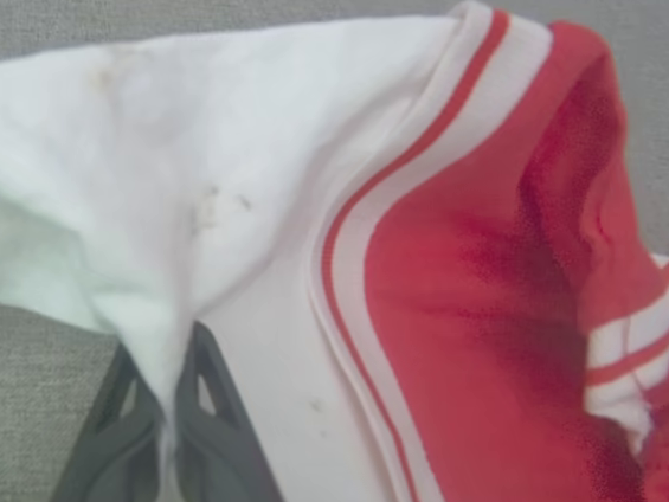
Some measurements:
Question: distance from the surface at (40, 39) to the surface at (585, 501) in centimetres? A rough figure will do. Tell me briefly.
Answer: Straight line: 21 centimeters.

Question: how much behind the surface at (529, 185) is the surface at (568, 491)
Measure in centimetres. A rough figure will do. Tell me briefly.
Answer: 2 centimeters.

Question: Camera-to-surface at (616, 191) range in centimetres? A rough figure will do. Tell me briefly.
Answer: Roughly 13 centimeters.

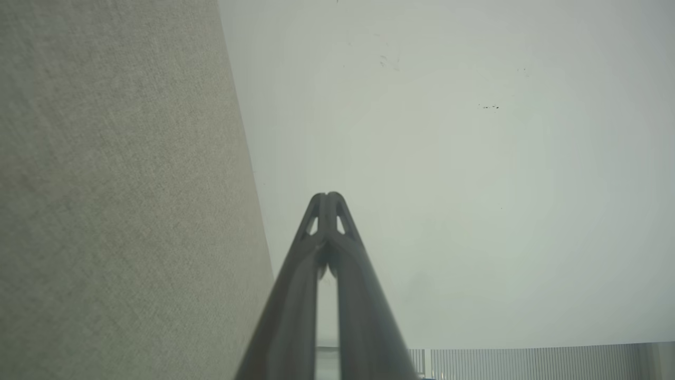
Question: distance from the surface at (65, 158) to the surface at (166, 18) in centimetres? A rough figure will do. Tell me briefly.
Answer: Straight line: 14 centimeters.

Question: how much behind the surface at (280, 78) is the surface at (306, 157)
Measure in centimetres. A rough figure will do. Tell me briefly.
Answer: 10 centimeters.

Question: Camera-to-surface at (283, 67) range in centimetres? A rough figure will do. Tell me briefly.
Answer: Roughly 52 centimeters.

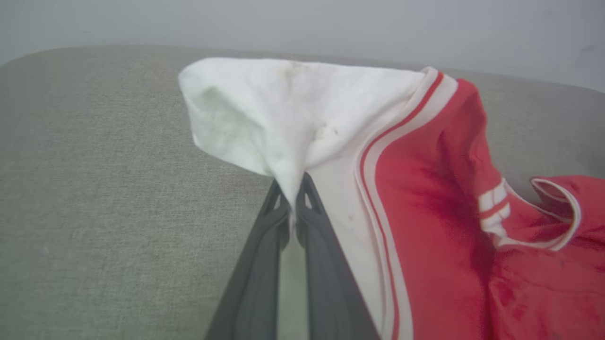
Question: distance from the surface at (155, 84) to the surface at (211, 166) in centimetres? A rough figure will do. Tell me briefly.
Answer: Straight line: 13 centimeters.

Question: Camera-to-surface at (211, 166) range in centimetres? A rough figure will do. Tell me briefly.
Answer: Roughly 19 centimeters.

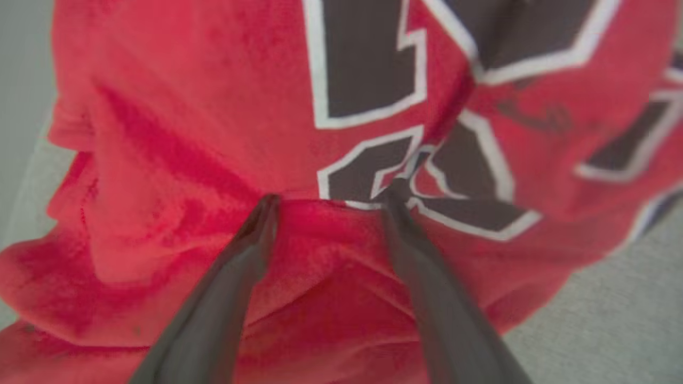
Question: distance from the surface at (605, 354) to the surface at (562, 352) in centimetres? A rough figure will do. Tell me briefly.
Answer: Straight line: 2 centimeters.

Question: Camera-to-surface at (605, 354) range in centimetres? A rough figure will do. Tell me briefly.
Answer: Roughly 11 centimeters.

